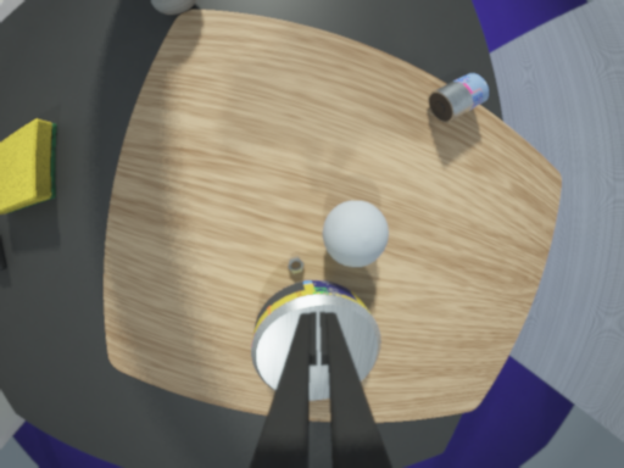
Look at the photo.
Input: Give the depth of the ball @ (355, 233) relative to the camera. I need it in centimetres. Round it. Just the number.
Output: 13
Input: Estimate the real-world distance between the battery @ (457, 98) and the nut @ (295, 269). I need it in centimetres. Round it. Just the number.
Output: 17
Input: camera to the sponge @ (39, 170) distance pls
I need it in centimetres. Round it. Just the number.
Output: 11
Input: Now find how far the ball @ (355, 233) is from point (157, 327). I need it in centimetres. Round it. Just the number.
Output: 16
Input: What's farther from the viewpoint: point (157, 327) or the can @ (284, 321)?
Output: point (157, 327)
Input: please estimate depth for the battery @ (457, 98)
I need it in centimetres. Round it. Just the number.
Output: 14
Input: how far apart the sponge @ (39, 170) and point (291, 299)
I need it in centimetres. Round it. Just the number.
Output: 23
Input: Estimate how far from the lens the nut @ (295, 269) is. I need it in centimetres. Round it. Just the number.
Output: 17
